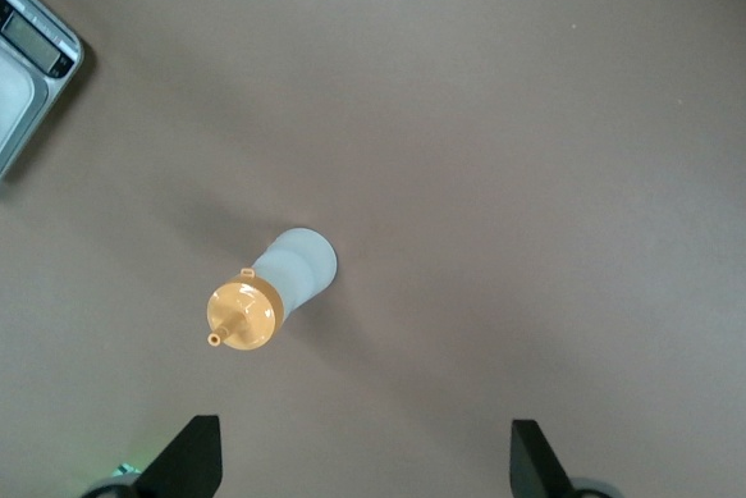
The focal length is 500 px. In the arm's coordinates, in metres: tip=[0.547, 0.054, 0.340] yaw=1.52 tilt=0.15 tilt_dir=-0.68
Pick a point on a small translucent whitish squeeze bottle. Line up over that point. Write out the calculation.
Small translucent whitish squeeze bottle: at (250, 307)
Going straight down, the gripper lands at: (418, 228)
Offset right in the image ~ -0.109 m
Offset up in the image ~ -0.023 m
Image right, in the arm's axes = (cos(yaw), sin(yaw)) = (cos(1.52), sin(1.52)) = (0.051, 0.999)
Image up, in the arm's axes = (-sin(yaw), cos(yaw)) = (-0.999, 0.051)
Move = offset right * image right + offset up * image up = -0.109 * (0.051, 0.999) + (-0.023) * (-0.999, 0.051) = (0.017, -0.110) m
Target = tip + move = (0.547, 0.054) + (0.017, -0.110) = (0.564, -0.056) m
Length of the move = sqrt(0.017**2 + (-0.110)**2) = 0.111 m
Already lined up (within 0.02 m)? 0.111 >= 0.02, so no
